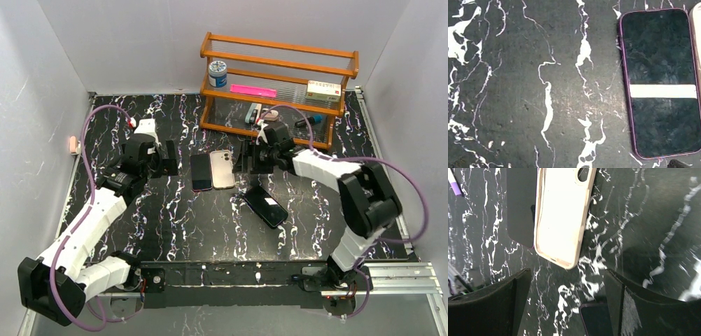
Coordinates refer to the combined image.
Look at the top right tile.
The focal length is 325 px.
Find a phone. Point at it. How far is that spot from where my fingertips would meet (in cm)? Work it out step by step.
Where the fingertips would meet: at (566, 165), depth ≈ 14.9 cm
Phone: at (657, 82), depth ≈ 32.2 cm
Forward = object depth - fingertip depth = 32.2 - 14.9 = 17.3 cm
Right of the fingertips ≈ 8.8 cm
Down from the fingertips ≈ -6.2 cm
Distance = √(forward² + right² + down²) = √(17.3² + 8.8² + (-6.2)²) = 20.4 cm
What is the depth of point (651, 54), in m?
0.320
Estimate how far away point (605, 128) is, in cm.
32.0
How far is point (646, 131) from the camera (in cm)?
32.0
